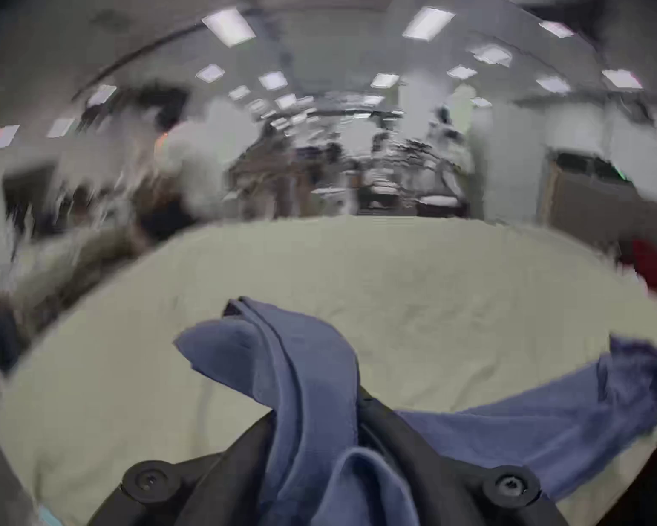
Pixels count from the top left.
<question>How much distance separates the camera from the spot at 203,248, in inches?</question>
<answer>Approximately 33.2 in</answer>
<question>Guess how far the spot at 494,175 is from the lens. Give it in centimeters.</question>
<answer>Approximately 260.6 cm</answer>
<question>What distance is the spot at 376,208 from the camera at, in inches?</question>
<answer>Approximately 145.9 in</answer>
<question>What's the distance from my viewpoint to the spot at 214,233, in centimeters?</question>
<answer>Approximately 103.8 cm</answer>
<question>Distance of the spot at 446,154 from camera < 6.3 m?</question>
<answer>Yes</answer>
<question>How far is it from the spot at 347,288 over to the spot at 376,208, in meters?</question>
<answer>Approximately 3.427 m</answer>
